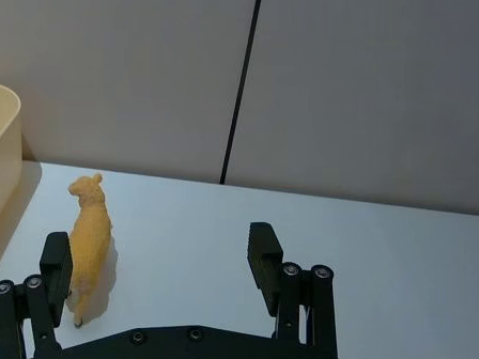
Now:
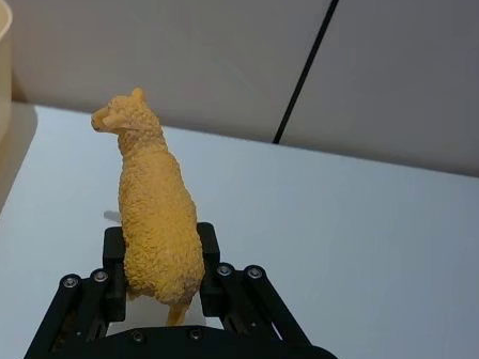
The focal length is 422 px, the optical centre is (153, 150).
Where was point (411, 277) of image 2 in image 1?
hidden
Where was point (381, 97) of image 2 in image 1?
[294, 144]
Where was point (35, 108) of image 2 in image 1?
[41, 164]
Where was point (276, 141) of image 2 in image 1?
[221, 181]
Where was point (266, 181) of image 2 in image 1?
[209, 210]
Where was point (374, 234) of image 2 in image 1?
[289, 246]
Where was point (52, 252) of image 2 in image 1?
hidden
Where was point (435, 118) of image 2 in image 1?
[340, 157]
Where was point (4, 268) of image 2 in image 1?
[14, 272]
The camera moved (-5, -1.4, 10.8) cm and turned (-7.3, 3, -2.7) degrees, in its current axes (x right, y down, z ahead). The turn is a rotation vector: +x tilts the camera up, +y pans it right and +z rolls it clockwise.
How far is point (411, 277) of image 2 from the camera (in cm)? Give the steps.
In image 1: hidden, so can't triangulate
Depth by eye ≈ 25.7 cm
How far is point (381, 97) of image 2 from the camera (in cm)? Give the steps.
In image 1: (294, 144)
Lens distortion: small
Corrected for the turn = (294, 144) rotated by (7.3, -3, 2.7) degrees = (272, 96)
Disparity in x = 272 - 381 = -109 px
Pixels from centre = 272 - 153 = 119 px
Depth = (focal length × move right - pixels from centre × move ahead) / disparity = (422 × (-5) - 119 × 10.8) / (-109) = (-2110 - 1285.2) / (-109) = -3395.2 / (-109) = 31.1 cm
